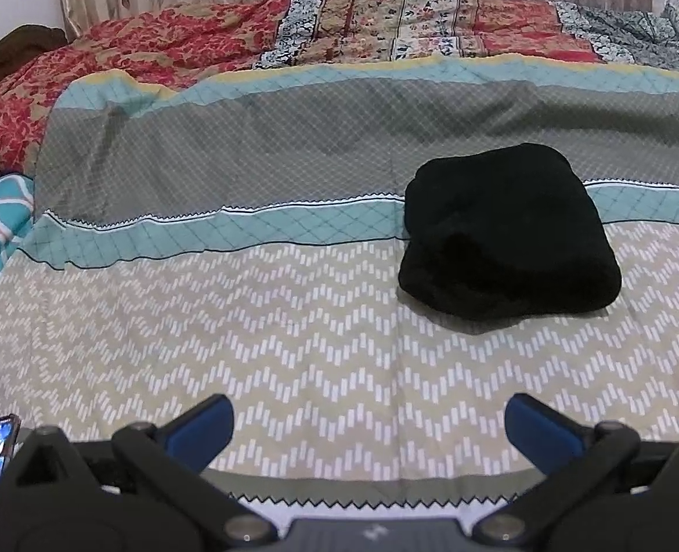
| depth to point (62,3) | 39.6 inches |
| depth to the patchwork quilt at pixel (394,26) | 34.1 inches |
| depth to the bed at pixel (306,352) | 14.3 inches |
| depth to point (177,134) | 26.1 inches |
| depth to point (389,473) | 10.8 inches |
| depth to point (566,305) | 13.4 inches |
